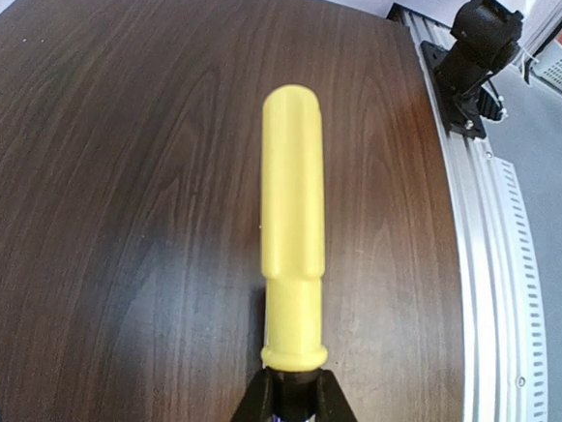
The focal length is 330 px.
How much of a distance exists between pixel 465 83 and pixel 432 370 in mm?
357

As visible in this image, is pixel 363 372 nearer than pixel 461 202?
Yes

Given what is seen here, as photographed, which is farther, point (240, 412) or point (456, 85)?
point (456, 85)

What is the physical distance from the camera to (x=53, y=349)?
186mm

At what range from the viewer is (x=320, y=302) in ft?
0.281

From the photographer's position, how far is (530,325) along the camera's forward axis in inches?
10.32

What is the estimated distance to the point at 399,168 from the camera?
0.319m

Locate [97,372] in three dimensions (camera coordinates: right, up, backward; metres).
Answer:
(-0.132, -0.113, -0.188)

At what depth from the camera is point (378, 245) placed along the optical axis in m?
0.274

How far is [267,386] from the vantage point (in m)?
0.078

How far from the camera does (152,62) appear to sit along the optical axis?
0.327 m

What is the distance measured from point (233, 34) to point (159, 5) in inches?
5.36

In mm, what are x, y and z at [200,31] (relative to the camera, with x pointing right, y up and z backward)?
(-104, 229, -366)

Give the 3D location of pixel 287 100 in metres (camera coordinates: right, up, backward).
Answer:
(0.002, 0.031, -0.088)

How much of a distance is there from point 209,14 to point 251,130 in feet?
0.733

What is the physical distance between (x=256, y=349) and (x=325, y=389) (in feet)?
0.506

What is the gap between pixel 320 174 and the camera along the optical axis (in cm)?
8.7

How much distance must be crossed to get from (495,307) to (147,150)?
36.5cm

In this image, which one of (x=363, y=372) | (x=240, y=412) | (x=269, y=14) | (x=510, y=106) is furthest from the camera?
(x=510, y=106)

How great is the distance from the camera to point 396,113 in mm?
358

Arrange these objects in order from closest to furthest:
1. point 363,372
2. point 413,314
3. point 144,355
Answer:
point 144,355 → point 363,372 → point 413,314

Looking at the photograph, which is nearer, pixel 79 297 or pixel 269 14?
pixel 79 297

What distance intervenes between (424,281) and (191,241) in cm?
20.2
